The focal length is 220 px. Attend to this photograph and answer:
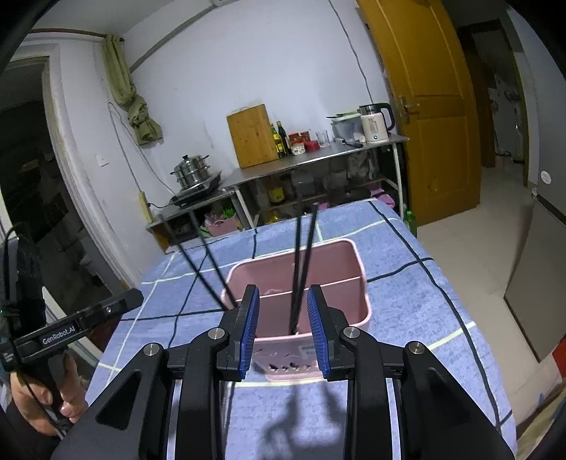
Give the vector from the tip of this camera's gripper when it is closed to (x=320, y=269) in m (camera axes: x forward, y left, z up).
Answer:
(0.126, -0.045, 0.000)

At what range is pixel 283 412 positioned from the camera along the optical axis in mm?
205

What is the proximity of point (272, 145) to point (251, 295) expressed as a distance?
1527 millimetres

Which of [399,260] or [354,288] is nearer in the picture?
[354,288]

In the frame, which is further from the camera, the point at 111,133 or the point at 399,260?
the point at 111,133

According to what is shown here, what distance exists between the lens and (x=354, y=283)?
0.210 meters

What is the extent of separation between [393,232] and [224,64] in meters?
1.665

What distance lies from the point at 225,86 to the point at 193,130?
426mm

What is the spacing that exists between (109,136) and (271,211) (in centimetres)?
140.2

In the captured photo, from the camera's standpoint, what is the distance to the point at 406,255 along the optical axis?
351 millimetres

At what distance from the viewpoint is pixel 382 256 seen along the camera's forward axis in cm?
38.1

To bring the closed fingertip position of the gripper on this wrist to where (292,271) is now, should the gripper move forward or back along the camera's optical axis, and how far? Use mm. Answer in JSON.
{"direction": "forward", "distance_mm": 138}

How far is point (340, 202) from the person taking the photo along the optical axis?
137.0 centimetres

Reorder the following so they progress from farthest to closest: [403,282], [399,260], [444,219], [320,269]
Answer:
[444,219] > [399,260] > [403,282] > [320,269]

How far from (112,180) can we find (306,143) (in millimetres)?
1373

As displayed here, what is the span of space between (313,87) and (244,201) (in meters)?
0.989

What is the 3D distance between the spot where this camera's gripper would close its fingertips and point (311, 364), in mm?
150

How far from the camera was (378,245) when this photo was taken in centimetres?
40.7

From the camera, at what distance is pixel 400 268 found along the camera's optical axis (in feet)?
1.101

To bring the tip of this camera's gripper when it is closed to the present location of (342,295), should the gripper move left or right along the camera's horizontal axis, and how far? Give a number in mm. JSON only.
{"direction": "right", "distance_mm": 64}

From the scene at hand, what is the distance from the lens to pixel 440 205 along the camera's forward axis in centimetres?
135.7

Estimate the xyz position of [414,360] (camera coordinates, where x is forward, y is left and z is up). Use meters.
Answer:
(0.057, -0.047, -0.043)

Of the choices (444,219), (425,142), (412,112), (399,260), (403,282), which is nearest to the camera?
(403,282)

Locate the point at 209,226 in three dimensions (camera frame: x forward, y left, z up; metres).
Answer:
(1.385, 0.475, 0.077)

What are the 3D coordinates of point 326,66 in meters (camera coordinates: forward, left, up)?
(1.209, -0.334, 1.267)

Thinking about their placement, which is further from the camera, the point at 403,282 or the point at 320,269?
the point at 403,282

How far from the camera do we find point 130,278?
1.208 m
